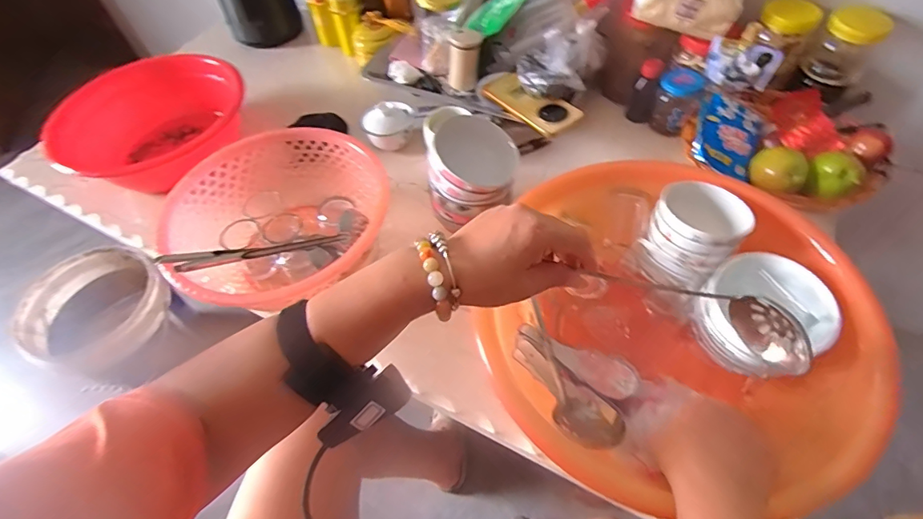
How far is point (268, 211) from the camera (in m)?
0.586
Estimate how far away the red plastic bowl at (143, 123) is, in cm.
77.4
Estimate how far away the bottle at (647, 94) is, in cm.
75.8
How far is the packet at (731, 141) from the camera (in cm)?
65.5
